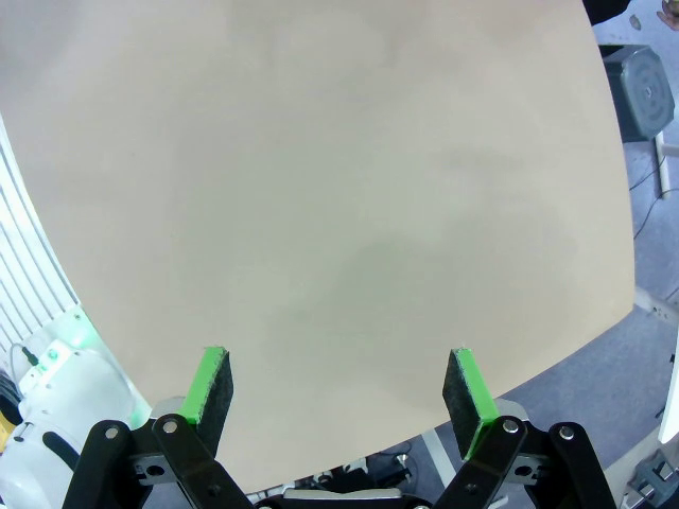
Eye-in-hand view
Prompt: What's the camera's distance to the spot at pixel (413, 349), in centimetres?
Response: 37.7

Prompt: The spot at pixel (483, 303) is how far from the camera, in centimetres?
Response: 37.3

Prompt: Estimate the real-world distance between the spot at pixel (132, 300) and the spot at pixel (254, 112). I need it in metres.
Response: 0.201

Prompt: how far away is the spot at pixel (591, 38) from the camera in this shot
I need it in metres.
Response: 0.298

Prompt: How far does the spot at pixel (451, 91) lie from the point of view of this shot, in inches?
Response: 11.9

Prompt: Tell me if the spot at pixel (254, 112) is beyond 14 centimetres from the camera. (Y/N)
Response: Y

